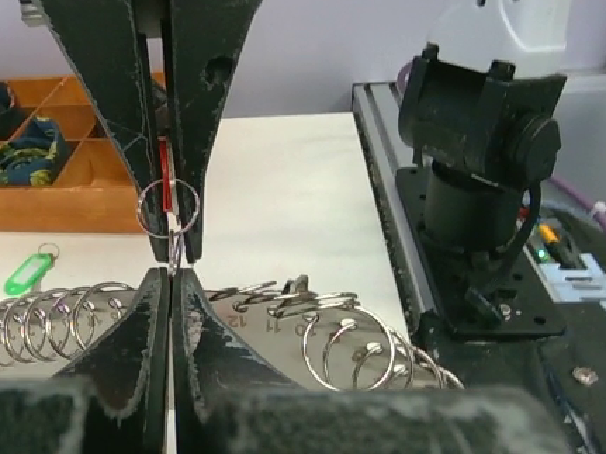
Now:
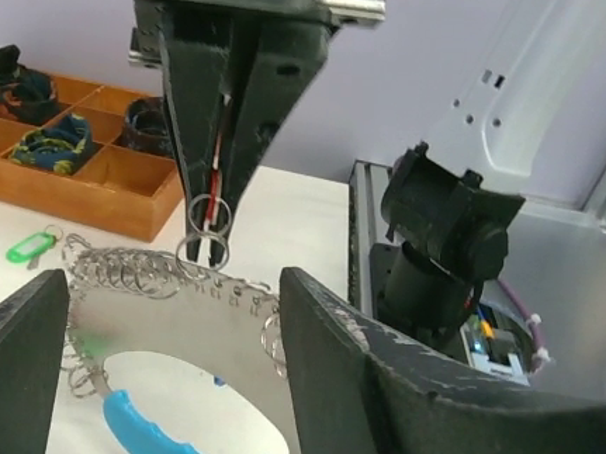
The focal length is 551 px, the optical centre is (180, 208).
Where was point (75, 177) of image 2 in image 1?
[56, 185]
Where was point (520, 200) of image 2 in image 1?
[561, 79]
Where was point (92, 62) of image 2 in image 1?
[47, 56]
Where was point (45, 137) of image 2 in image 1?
[15, 149]
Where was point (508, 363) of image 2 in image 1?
[583, 266]
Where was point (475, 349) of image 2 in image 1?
[542, 259]
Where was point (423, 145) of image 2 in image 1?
[432, 47]
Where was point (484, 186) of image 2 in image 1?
[518, 75]
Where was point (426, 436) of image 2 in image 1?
on the gripper
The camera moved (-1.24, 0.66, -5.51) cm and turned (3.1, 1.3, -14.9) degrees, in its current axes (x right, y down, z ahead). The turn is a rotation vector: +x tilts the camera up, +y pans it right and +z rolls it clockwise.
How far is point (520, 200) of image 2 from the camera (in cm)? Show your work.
In image 1: (561, 79)
Lens distortion: small
Without the rotation = (561, 79) rotated by (-3.1, -1.3, 14.9) degrees = (557, 209)
Shift in x = 557 - 520 = 37 px
Pixels from centre = 557 - 180 = 377 px
Depth = (focal length * move right - pixels from centre * move ahead) / shift = (551 * (-1.24) - 377 * (-5.51)) / 37 = (-683.24 - (-2077.27)) / 37 = 1394.03 / 37 = 37.7 cm
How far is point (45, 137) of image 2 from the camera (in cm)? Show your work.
In image 1: (15, 149)
Lens distortion: small
Without the rotation = (15, 149) rotated by (-3.1, -1.3, 14.9) degrees = (19, 136)
Shift in x = 19 - 45 = -26 px
Pixels from centre = 19 - 180 = -161 px
Depth = (focal length * move right - pixels from centre * move ahead) / shift = (551 * (-1.24) - (-161) * (-5.51)) / (-26) = (-683.24 - 887.11) / (-26) = -1570.35 / (-26) = 60.4 cm
